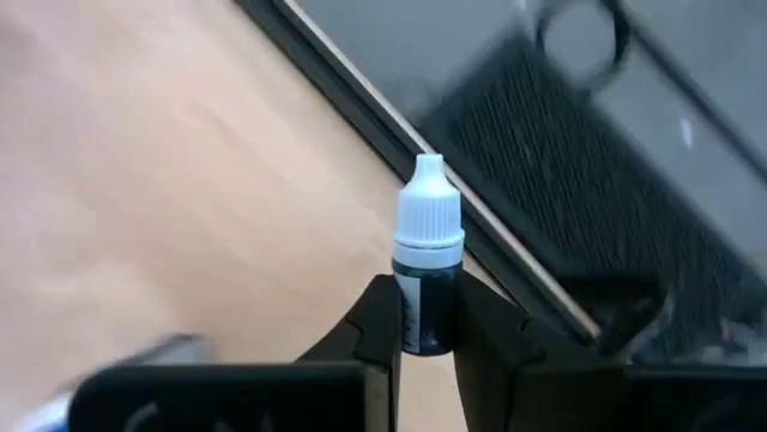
What's the actual width across the bottle at (x=427, y=263) in cm? Leave out the unit. Answer: 1.6
Estimate the distance from the camera to the bottle at (x=427, y=263). Use cm. Leave out the unit. Answer: 8.8
Next: overall length of the bottle at (x=427, y=263). Use cm. Leave out the unit. Answer: 4.7
